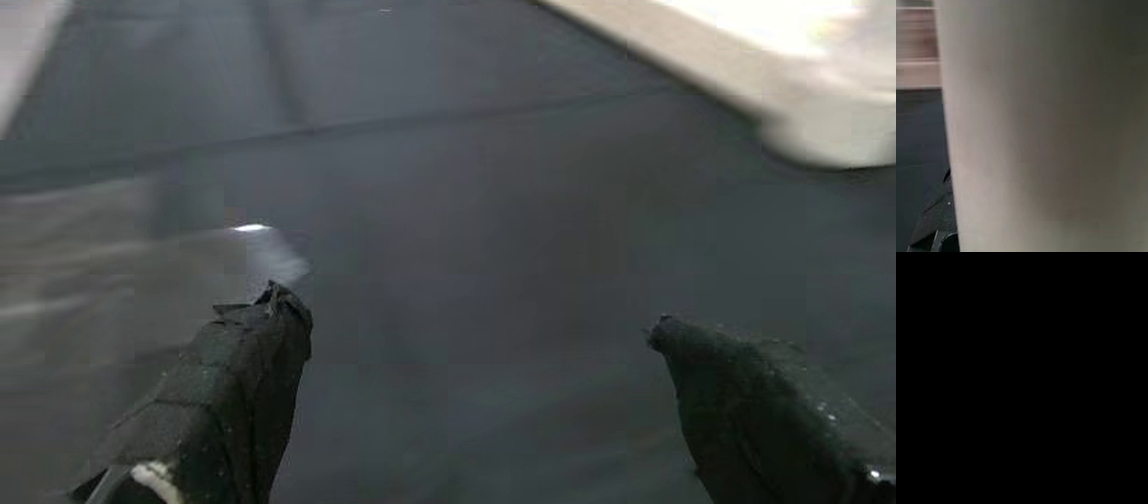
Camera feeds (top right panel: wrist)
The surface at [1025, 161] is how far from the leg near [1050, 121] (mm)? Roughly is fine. About 12 millimetres
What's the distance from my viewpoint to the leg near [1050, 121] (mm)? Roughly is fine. About 62 millimetres
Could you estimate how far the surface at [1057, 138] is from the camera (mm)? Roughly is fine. About 63 millimetres
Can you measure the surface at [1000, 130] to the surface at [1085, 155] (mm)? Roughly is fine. About 24 millimetres
